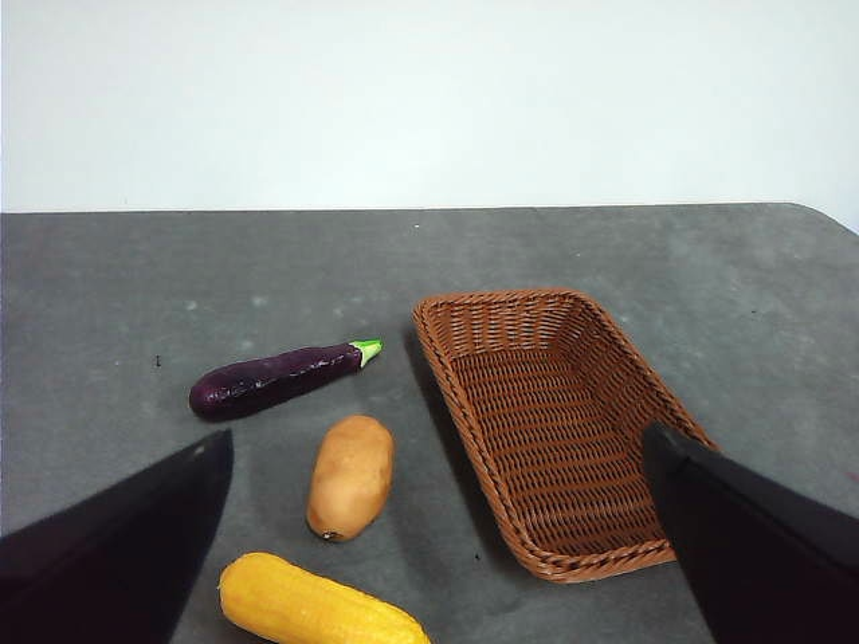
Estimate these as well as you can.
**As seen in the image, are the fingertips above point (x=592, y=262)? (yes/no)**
no

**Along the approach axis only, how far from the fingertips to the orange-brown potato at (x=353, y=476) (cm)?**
about 23.6 centimeters

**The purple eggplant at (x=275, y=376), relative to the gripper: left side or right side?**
left

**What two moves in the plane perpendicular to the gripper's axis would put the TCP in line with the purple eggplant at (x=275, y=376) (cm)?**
left 13.7 centimeters, down 14.8 centimeters

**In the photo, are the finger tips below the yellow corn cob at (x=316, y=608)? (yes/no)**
no

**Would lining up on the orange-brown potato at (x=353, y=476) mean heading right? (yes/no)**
no

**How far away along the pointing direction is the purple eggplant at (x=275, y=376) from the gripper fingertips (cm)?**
about 34.7 centimeters

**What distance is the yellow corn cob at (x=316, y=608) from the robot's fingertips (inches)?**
about 10.6 inches

